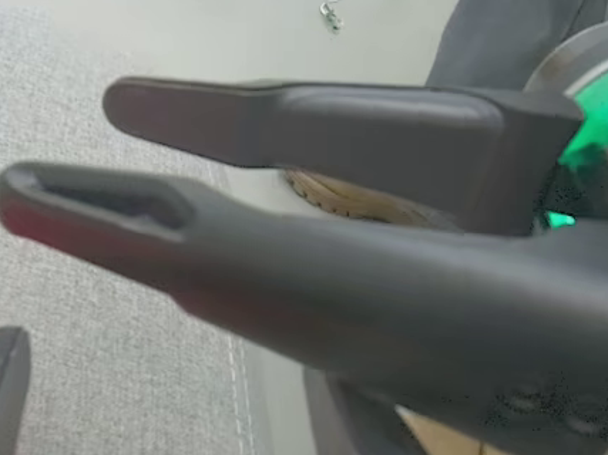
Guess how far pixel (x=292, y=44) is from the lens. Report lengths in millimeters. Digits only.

1337

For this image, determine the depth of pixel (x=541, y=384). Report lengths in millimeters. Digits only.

69

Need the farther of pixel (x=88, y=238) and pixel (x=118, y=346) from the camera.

pixel (x=118, y=346)

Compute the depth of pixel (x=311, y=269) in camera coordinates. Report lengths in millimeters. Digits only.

72

